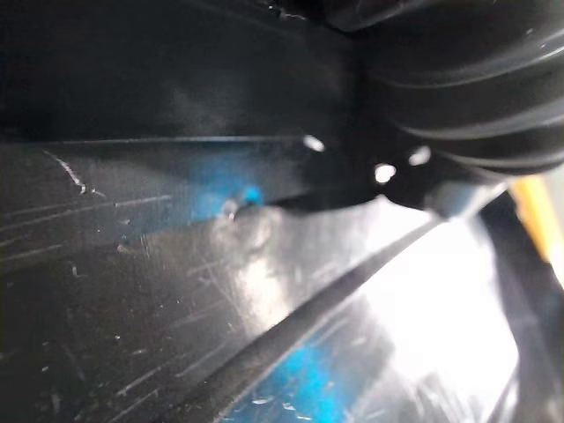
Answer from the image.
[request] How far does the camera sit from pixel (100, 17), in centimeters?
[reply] It's roughly 4.3 centimeters from the lens.
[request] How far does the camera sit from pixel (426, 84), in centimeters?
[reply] It's roughly 5.3 centimeters from the lens.
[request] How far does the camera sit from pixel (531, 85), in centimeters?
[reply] It's roughly 4.2 centimeters from the lens.
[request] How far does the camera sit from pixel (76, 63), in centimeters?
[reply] It's roughly 4.1 centimeters from the lens.
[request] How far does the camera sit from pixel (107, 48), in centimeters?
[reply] It's roughly 4.3 centimeters from the lens.
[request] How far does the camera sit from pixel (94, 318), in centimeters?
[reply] It's roughly 4.3 centimeters from the lens.
